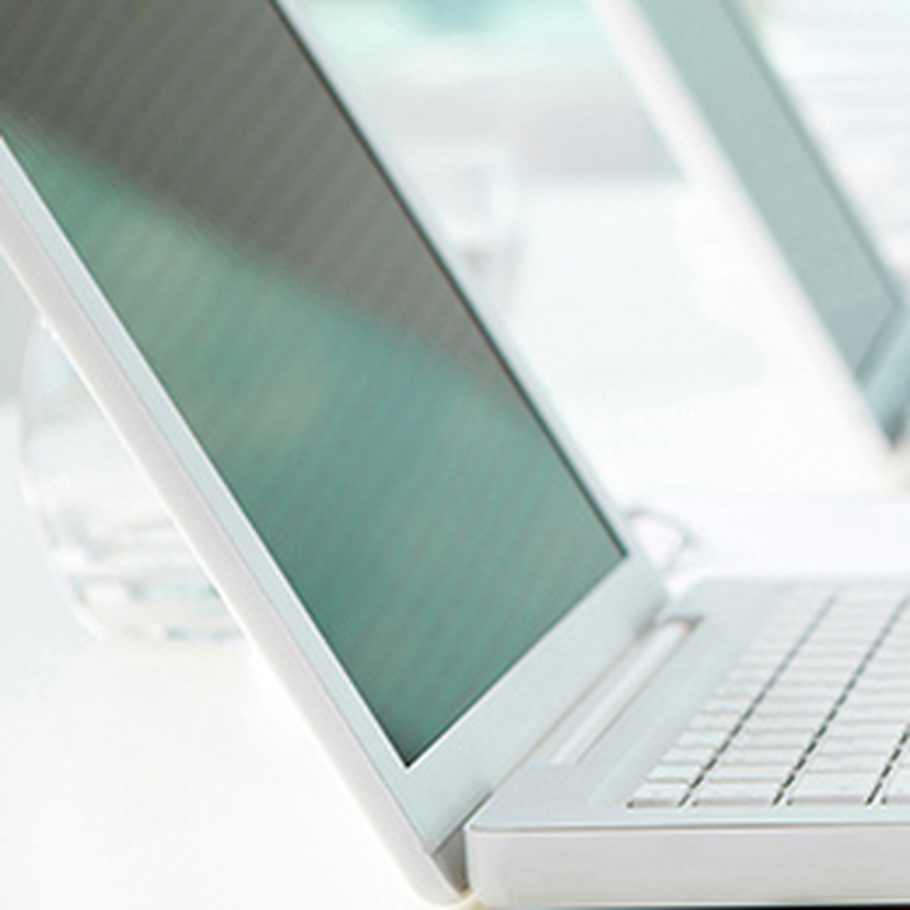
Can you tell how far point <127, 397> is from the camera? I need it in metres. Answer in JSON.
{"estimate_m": 0.663}
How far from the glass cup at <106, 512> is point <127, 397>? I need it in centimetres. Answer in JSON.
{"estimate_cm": 23.7}
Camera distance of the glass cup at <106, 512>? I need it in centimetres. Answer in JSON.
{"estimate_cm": 89.3}
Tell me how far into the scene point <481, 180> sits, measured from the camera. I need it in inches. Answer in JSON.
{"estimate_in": 44.5}
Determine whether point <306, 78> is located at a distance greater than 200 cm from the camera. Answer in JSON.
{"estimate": false}
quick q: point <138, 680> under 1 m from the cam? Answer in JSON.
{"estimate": true}
